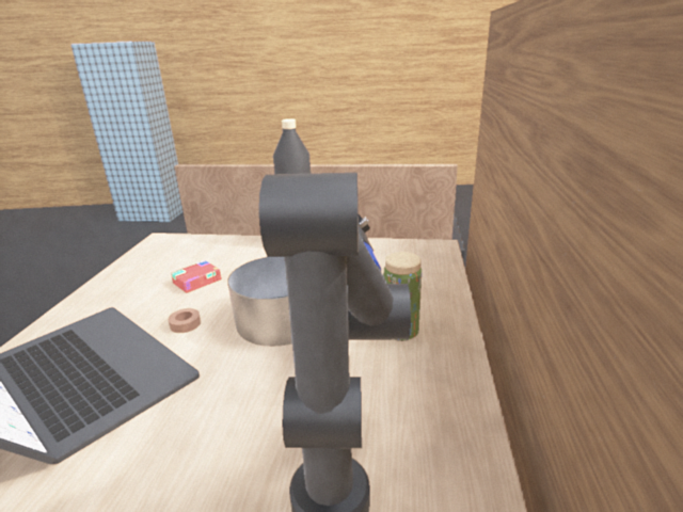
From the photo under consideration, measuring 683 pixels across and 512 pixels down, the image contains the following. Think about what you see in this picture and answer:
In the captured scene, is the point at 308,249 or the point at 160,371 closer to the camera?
the point at 308,249

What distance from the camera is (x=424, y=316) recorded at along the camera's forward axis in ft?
2.712

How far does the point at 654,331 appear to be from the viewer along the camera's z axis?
299mm

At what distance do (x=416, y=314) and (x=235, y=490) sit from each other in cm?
38.0

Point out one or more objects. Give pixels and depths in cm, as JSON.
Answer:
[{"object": "laptop", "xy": [83, 384], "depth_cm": 66.8}, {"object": "box", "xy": [195, 276], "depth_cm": 94.2}]

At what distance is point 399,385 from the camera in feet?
2.171

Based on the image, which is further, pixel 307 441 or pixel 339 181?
pixel 307 441

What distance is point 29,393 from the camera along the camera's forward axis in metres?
0.655

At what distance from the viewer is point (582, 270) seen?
0.421 m

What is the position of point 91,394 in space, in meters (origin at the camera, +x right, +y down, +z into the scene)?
(-0.368, 0.203, 0.649)

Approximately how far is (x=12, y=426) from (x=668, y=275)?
70.5 cm

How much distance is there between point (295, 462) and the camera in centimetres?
54.6

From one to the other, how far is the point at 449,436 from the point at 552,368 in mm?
164

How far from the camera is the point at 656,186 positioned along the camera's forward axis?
0.988ft

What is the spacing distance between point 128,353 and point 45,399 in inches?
5.06

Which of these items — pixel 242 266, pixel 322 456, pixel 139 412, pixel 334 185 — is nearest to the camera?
pixel 334 185

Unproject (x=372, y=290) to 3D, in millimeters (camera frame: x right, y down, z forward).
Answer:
(31, 34, 438)

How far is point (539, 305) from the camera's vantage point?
547 mm
